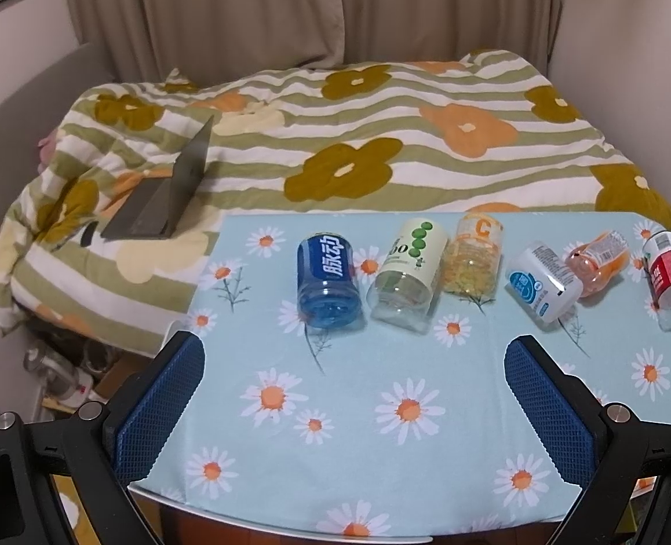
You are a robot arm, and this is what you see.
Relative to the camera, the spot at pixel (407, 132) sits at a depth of 87.5 cm.
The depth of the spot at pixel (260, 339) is 38.7 cm.
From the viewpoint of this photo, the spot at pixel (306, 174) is 87.9 cm away.
